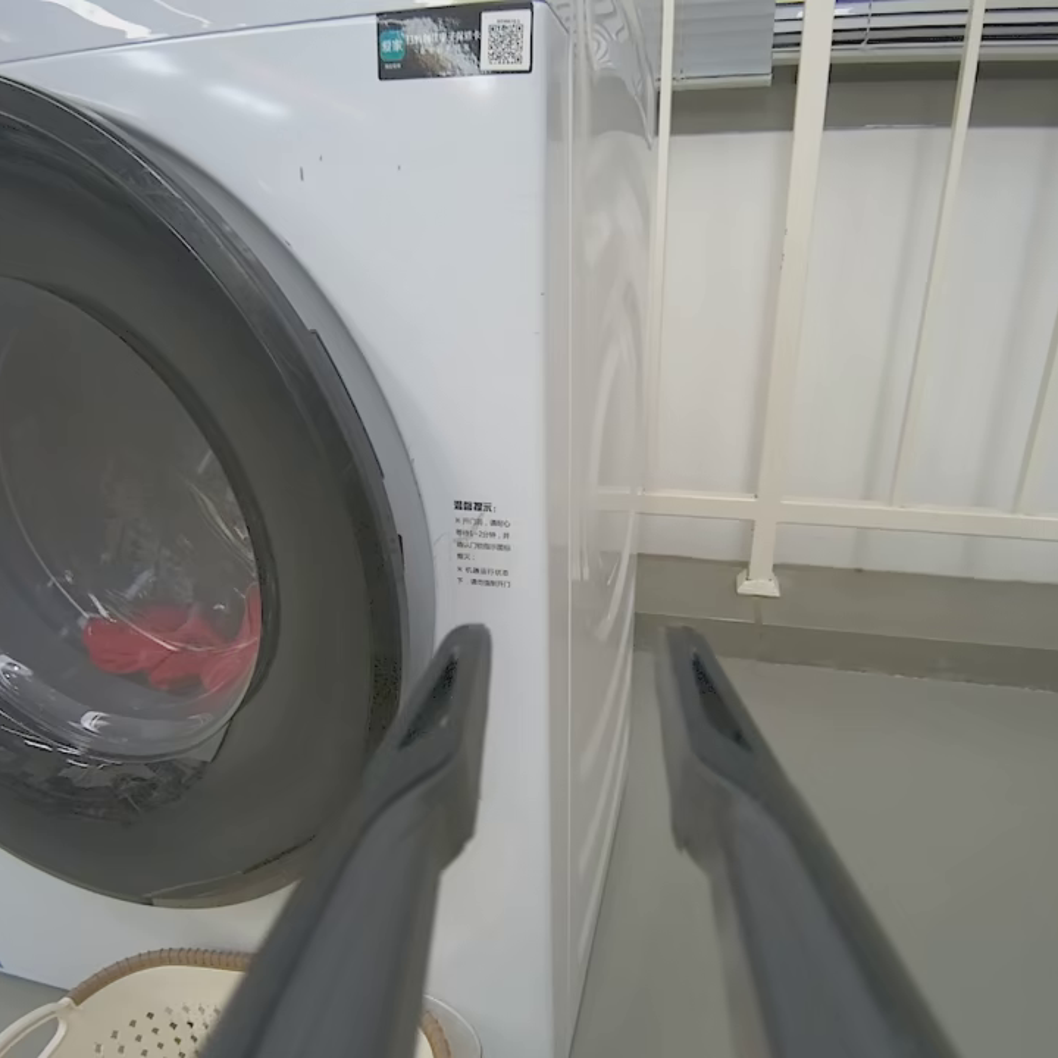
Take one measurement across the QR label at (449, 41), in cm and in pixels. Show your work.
Real size ≈ 6.5 cm
Edge pixels: (378, 45), (531, 38)
Size in the image = sqrt((531 - 378)^2 + (45 - 38)^2) = 153 px
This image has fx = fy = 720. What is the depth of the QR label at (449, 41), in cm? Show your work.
Depth = focal length * real size / size in the image = 720 * 6.5 / 153 = 30.6 cm
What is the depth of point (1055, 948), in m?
0.70
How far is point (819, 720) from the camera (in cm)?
108.4
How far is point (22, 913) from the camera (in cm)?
60.7
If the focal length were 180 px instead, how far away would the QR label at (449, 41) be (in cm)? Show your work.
Depth = focal length * real size / size in the image = 180 * 6.5 / 153 = 7.6 cm
